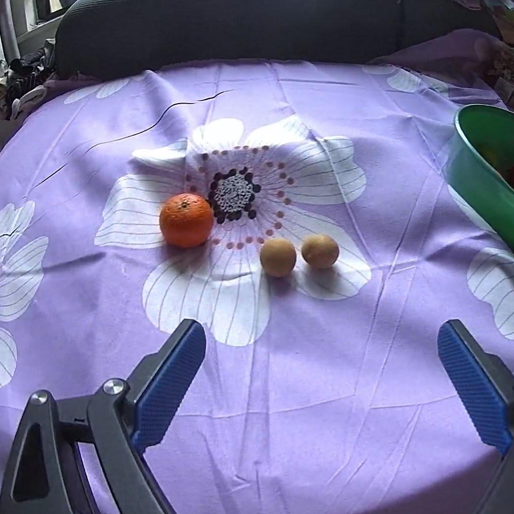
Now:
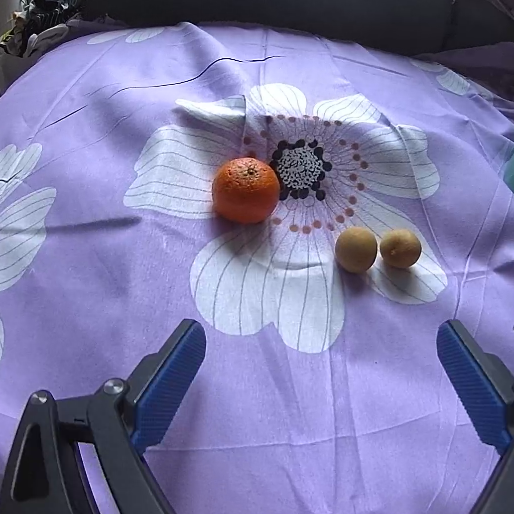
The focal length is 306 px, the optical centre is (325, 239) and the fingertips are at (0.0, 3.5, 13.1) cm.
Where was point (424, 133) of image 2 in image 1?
[351, 140]
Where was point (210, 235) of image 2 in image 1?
[160, 260]
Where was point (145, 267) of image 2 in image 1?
[108, 288]
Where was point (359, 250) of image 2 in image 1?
[277, 258]
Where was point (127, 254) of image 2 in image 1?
[97, 280]
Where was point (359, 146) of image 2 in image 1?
[285, 165]
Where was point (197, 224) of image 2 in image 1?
[149, 252]
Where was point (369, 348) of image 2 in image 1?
[292, 340]
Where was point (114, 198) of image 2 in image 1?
[89, 240]
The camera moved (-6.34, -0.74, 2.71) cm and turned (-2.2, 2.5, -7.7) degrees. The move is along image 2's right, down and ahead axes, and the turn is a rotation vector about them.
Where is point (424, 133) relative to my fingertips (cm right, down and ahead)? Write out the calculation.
Same point in image 1: (351, 140)
Lens distortion: too large to triangulate
Depth by eye ≈ 25.4 cm
Right of the camera ≈ 8.9 cm
Down from the camera ≈ -9.6 cm
Offset = (right, down, depth) - fingertips = (8.9, -9.6, 25.4) - (0.0, 3.5, 13.1) = (8.9, -13.1, 12.3) cm
Is that point where the fingertips would close? no
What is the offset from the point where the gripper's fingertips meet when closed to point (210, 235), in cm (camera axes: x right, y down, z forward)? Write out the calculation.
Same point in image 1: (160, 260)
Lens distortion: too large to triangulate
Depth by eye ≈ 16.8 cm
Right of the camera ≈ -6.6 cm
Down from the camera ≈ -0.2 cm
Offset = (right, down, depth) - fingertips = (-6.6, -0.2, 16.8) - (0.0, 3.5, 13.1) = (-6.6, -3.7, 3.7) cm
Is that point where the fingertips would close? no
